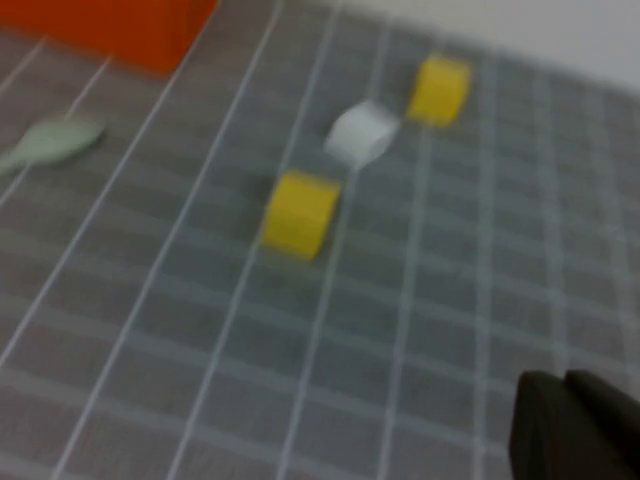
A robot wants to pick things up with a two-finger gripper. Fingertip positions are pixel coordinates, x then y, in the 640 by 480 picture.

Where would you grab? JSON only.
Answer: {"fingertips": [[330, 123], [388, 165]]}

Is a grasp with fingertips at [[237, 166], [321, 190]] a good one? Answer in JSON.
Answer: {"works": false, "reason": "misses"}

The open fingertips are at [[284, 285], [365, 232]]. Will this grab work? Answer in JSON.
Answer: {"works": false, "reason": "slips"}

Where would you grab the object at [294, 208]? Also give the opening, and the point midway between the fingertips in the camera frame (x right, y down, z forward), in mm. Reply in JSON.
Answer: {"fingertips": [[251, 213], [338, 241]], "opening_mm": 58, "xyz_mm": [-14, -17, 383]}

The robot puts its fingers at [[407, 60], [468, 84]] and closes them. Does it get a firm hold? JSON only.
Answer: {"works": false, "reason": "misses"}

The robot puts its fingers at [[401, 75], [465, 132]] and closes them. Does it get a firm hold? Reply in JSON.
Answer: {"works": true}

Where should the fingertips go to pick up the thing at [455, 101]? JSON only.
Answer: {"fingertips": [[398, 89], [465, 109]]}

